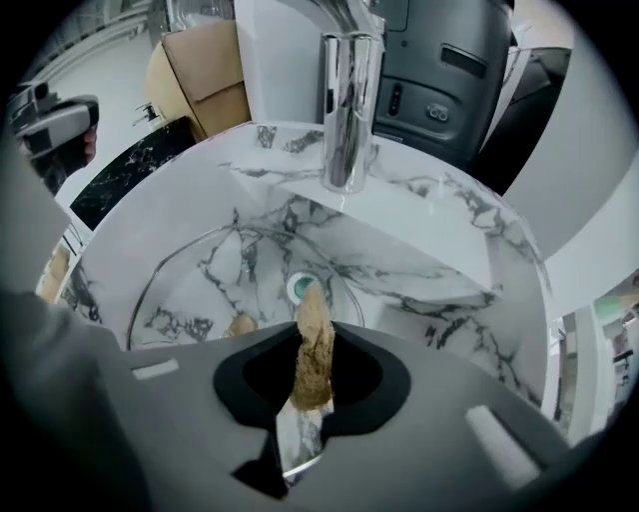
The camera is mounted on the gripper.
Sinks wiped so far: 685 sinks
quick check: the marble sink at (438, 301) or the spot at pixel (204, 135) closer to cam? the marble sink at (438, 301)
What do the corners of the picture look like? Dark, from the wide fisheye lens
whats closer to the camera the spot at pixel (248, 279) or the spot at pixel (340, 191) the spot at pixel (340, 191)
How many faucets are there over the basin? Just one
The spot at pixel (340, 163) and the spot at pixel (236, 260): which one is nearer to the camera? the spot at pixel (340, 163)
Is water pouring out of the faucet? No, no water is coming out of it.
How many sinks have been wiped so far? 685 sinks
